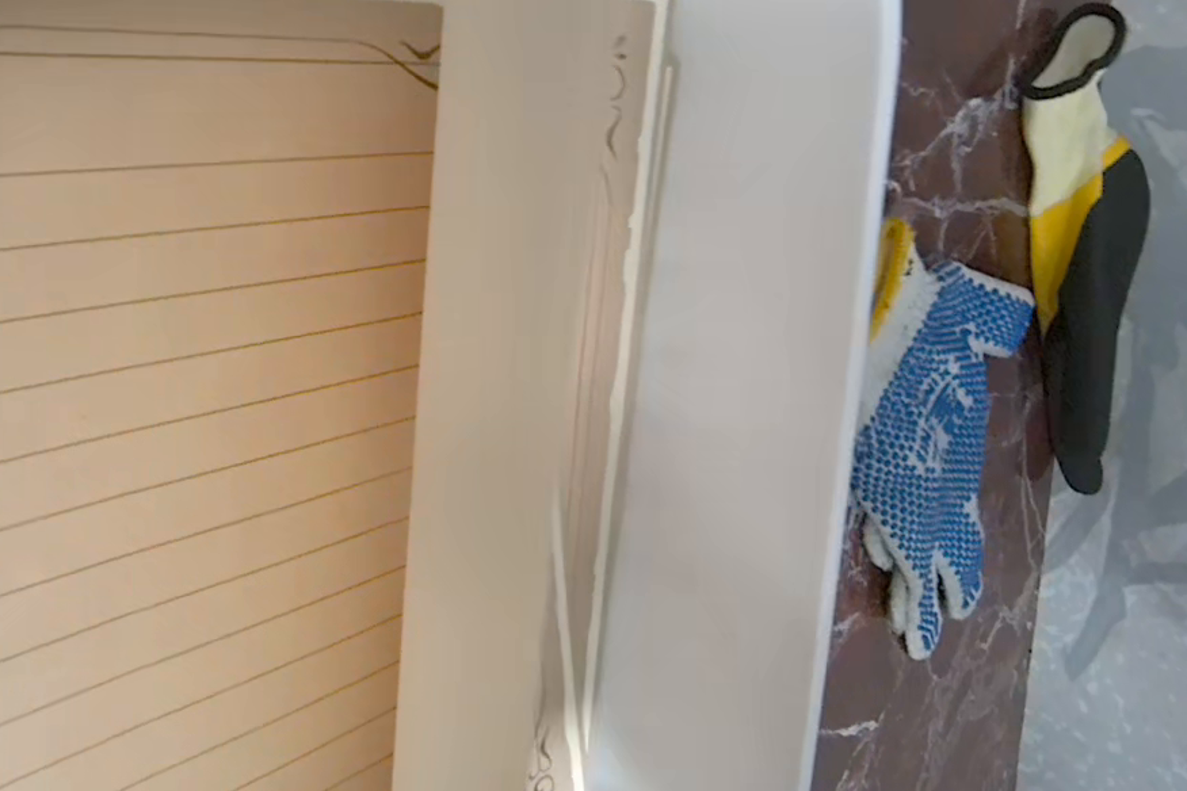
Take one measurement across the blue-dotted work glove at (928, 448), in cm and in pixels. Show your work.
True size ≈ 15.6 cm
Edges: (897, 632), (960, 266)
Apparent size = √((960 - 897)² + (632 - 266)²) = 371 px
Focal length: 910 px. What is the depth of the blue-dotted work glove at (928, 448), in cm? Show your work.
Depth = focal length · true size / apparent size = 910 · 15.6 / 371 = 38.3 cm
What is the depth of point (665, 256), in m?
0.273
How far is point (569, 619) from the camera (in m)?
0.278
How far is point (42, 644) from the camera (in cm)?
17.8
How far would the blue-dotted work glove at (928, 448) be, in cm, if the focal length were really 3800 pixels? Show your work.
Depth = focal length · true size / apparent size = 3800 · 15.6 / 371 = 159.8 cm
